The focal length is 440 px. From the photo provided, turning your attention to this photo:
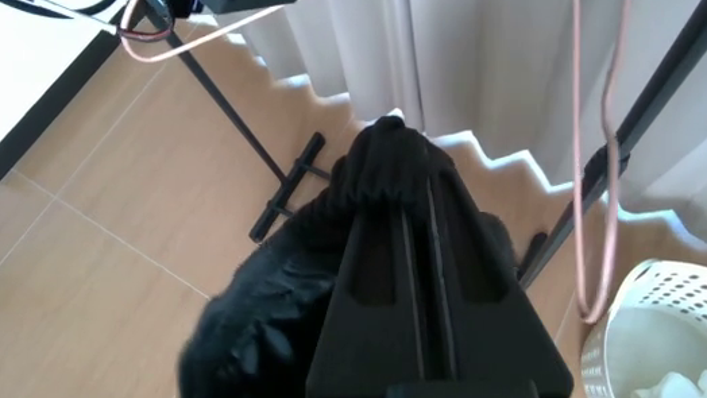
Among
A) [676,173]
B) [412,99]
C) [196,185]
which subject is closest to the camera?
[676,173]

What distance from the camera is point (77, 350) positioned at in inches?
53.44

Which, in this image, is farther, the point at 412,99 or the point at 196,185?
the point at 196,185

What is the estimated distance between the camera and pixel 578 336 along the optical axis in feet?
3.615

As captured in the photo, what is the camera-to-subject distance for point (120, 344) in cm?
134.1

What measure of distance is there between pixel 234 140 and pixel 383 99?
0.553 m

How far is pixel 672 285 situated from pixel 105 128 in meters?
1.838

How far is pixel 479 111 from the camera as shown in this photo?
3.873 ft

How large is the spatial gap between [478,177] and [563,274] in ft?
1.198

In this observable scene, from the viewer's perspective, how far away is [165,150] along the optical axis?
159.7 centimetres

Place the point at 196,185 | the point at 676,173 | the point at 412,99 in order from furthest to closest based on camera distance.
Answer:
the point at 196,185
the point at 412,99
the point at 676,173

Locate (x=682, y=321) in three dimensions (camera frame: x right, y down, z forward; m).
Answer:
(0.789, 0.295, 1.009)

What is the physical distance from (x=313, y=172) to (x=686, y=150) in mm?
994

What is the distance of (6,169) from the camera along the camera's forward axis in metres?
1.654

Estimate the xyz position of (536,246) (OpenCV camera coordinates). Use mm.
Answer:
(505, 130, 1183)

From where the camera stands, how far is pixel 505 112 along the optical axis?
3.605 ft

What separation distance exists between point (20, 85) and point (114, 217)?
1.912ft

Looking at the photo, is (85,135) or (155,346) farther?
(85,135)

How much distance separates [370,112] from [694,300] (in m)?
1.001

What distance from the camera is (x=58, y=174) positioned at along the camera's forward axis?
5.351 ft

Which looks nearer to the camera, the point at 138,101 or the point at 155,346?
the point at 155,346

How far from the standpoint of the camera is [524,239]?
1224 mm

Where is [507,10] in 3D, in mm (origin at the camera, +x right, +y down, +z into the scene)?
(294, -358, 803)
